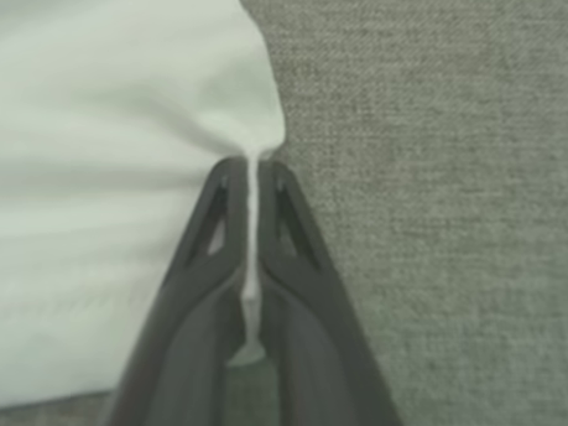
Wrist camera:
Estimate the depth separation of the point at (484, 41) relative to the point at (543, 359). Answer in centimeters.
2.1 centimetres
In this image, is the point at (308, 150) over 5 centimetres away from the camera? Write 1 for yes and 0 for no.
1
what's the real distance the point at (484, 41) to the point at (302, 102)
Answer in centimeters.
3.7 centimetres
Give an estimate of the distance between the point at (543, 359) and the point at (308, 150). Answer in centimeters.
4.6 centimetres
Find the depth of the point at (68, 354). Answer in centimeters.
8.8 centimetres
What's the camera depth reading for the point at (133, 217) (centimeters)?
9.6 centimetres
